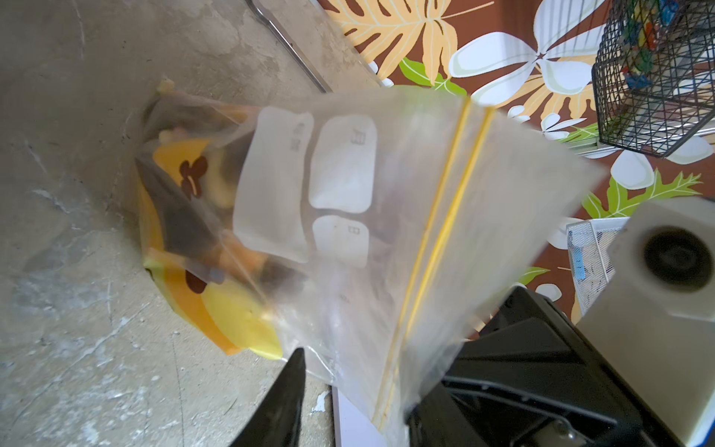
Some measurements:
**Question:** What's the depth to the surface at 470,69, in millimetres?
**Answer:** About 424 mm from the camera.

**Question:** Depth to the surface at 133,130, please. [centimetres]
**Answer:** It's roughly 14.0 cm from the lens.

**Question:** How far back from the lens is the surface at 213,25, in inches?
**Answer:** About 7.2 in from the camera.

